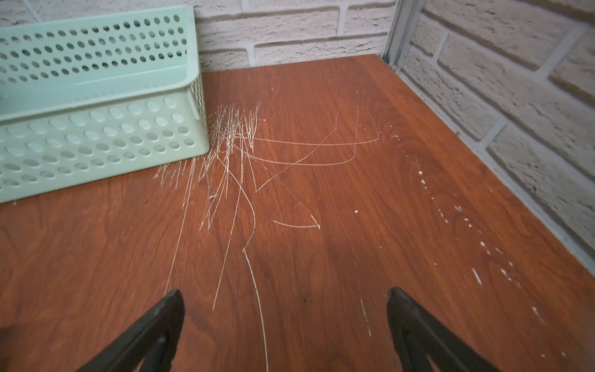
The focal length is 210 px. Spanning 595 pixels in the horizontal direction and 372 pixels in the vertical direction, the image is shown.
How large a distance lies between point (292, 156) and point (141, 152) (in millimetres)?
160

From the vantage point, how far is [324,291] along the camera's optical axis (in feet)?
0.50

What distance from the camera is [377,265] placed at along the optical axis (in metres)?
0.16

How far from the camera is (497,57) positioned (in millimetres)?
252

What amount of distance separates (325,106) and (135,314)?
0.29m

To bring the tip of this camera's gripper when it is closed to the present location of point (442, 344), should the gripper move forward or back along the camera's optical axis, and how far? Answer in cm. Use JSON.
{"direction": "back", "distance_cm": 3.1}

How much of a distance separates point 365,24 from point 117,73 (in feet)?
1.48

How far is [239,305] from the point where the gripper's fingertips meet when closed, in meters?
0.07

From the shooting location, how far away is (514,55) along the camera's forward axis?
0.23m

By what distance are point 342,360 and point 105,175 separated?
0.27m

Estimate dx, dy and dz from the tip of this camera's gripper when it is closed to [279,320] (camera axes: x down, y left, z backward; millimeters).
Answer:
(37, 7, -48)

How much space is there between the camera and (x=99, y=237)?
18.8cm

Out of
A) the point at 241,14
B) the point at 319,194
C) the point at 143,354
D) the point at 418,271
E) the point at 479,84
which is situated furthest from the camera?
the point at 241,14

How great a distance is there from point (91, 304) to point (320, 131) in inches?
10.24

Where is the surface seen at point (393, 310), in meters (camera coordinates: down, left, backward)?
(0.052, -0.046, -0.092)

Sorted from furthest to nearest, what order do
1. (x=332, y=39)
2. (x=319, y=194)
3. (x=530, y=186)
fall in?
(x=332, y=39)
(x=530, y=186)
(x=319, y=194)

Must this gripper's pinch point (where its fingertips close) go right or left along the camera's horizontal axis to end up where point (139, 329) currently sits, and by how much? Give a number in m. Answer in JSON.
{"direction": "left", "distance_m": 0.051}

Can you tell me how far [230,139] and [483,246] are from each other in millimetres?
267

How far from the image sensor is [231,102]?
309 mm

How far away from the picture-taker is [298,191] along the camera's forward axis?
0.685 ft

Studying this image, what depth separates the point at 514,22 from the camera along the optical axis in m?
0.23

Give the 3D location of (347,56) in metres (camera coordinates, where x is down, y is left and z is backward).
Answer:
(-0.241, -0.118, -0.424)

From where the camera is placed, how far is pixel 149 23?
1.078ft

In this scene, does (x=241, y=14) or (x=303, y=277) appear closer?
(x=303, y=277)

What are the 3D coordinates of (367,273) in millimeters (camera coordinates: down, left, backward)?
(65, -60, -160)

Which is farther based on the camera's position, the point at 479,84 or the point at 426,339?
the point at 479,84

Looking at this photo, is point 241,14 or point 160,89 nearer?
point 160,89
